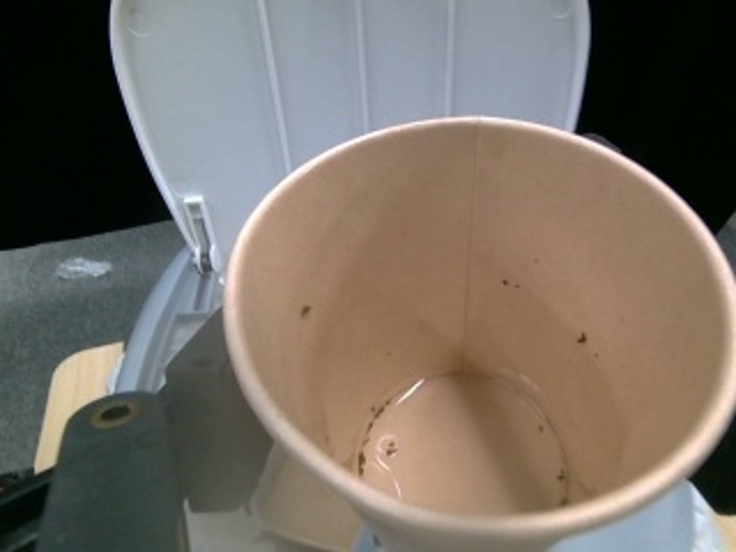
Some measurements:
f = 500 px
The distance between the lens and the paper cup seen at column 488, row 334 is 15 cm.
The estimated distance from point column 422, row 295 to the paper cup seen at column 488, row 334 is 3 cm.
Relative to point column 587, row 224, point column 553, row 341 is further back by 3 cm.
In this image, point column 461, row 325 is behind point column 546, row 162 by roughly 6 cm.
The photo places point column 518, row 350 at a depth of 15 cm.
The camera sees point column 422, row 295 at a depth of 14 cm.
